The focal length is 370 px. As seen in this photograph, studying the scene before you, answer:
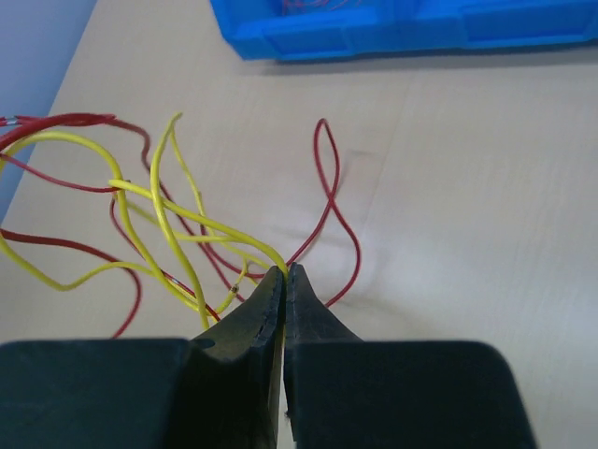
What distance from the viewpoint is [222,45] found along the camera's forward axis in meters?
0.396

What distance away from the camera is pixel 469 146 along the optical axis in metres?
0.262

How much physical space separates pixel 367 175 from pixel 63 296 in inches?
14.17

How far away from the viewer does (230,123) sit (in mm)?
364

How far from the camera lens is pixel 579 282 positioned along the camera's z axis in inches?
8.51

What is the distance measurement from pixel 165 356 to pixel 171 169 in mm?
378

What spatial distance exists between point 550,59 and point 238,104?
10.26 inches

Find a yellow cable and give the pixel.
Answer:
[201, 223]

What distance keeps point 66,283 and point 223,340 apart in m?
0.418

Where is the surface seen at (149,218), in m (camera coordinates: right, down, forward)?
(-0.149, -0.009, 0.362)

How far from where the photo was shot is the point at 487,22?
0.232m

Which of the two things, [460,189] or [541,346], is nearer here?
[541,346]

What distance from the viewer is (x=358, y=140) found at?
0.300m

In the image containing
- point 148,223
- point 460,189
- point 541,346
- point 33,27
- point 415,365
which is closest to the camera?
point 415,365

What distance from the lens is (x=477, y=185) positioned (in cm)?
25.3

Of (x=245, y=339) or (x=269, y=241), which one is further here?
(x=269, y=241)

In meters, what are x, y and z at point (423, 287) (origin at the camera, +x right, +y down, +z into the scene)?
(0.084, 0.041, 0.253)

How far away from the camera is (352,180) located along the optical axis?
294mm
